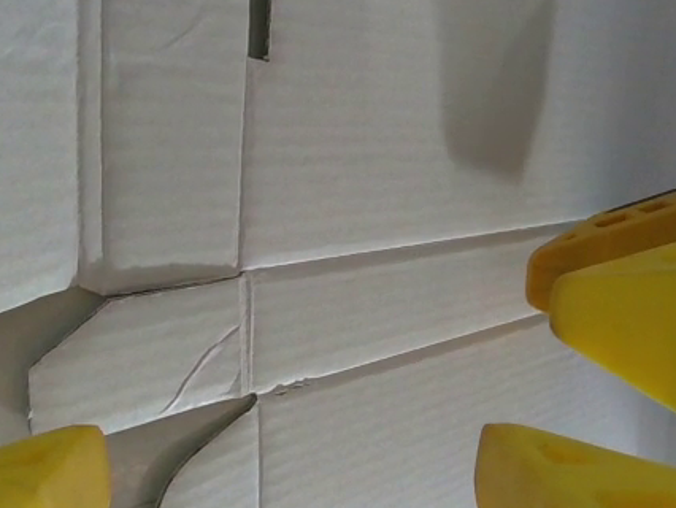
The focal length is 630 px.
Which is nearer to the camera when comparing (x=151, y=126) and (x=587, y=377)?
(x=151, y=126)

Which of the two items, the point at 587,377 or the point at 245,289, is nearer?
the point at 245,289

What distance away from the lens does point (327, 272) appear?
0.15m

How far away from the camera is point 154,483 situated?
0.13 m

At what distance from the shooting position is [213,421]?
0.14 m

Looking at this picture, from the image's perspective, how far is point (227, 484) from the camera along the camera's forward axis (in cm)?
14.4

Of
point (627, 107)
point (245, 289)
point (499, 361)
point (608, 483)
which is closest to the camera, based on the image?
point (608, 483)

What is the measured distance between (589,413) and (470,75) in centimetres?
14.9

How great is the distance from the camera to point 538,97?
0.641 ft

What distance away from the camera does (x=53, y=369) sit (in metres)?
0.11

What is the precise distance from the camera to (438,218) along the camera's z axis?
0.574ft

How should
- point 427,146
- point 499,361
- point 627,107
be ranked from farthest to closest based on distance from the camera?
point 627,107 > point 499,361 > point 427,146

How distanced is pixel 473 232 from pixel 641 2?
0.375 ft

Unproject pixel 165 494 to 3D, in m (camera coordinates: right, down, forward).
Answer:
(-0.037, 0.052, 0.134)

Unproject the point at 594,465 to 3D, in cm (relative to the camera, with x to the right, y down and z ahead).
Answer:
(3.1, 2.6, 7.9)

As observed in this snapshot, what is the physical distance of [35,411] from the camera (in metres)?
0.11

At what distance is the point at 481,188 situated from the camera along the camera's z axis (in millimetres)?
185

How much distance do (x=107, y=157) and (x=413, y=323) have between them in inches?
3.83

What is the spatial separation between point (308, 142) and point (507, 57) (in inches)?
2.96

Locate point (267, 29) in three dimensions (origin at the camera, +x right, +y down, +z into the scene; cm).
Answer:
(-1.5, -4.8, 12.9)

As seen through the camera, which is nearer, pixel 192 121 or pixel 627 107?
pixel 192 121

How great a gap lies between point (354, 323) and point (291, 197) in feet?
0.13

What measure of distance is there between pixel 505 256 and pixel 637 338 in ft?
0.21
